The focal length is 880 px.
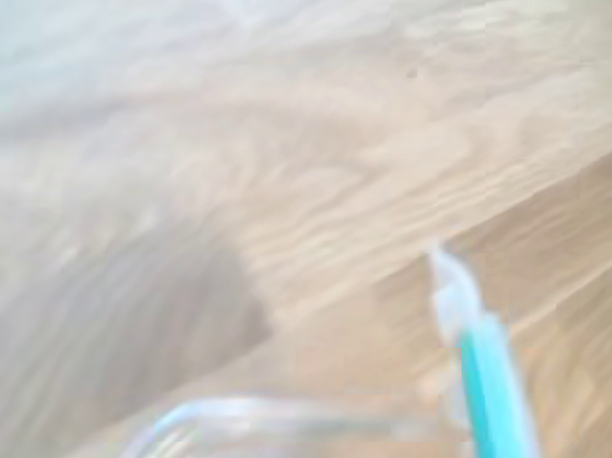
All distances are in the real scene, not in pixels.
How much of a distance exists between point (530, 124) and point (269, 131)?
17.8cm

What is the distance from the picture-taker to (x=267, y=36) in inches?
14.54

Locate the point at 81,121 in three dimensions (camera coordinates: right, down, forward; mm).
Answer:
(-75, -36, 298)

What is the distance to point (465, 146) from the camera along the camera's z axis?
1.395ft

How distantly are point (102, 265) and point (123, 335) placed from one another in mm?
23

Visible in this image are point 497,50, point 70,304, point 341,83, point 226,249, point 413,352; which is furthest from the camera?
point 497,50

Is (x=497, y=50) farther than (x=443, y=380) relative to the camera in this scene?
Yes

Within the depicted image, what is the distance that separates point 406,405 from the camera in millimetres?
340

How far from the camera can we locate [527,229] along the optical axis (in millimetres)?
430

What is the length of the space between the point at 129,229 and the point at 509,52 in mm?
270

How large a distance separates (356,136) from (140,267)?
0.13m

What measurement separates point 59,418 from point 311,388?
94 mm

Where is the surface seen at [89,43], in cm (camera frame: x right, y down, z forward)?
(-7.6, -6.5, 31.2)

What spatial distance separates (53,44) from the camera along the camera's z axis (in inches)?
11.91

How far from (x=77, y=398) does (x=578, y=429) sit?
0.23 metres

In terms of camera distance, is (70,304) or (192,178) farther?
(192,178)

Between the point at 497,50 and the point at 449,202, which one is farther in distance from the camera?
the point at 497,50

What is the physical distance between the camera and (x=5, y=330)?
0.846ft

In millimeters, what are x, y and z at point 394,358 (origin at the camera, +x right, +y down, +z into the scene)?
(35, 51, 345)

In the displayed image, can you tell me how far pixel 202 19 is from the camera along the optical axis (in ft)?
1.15

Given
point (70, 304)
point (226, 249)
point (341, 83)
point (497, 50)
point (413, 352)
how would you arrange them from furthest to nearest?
point (497, 50)
point (341, 83)
point (413, 352)
point (226, 249)
point (70, 304)

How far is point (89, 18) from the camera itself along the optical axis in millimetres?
316

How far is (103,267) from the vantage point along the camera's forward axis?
0.931 ft
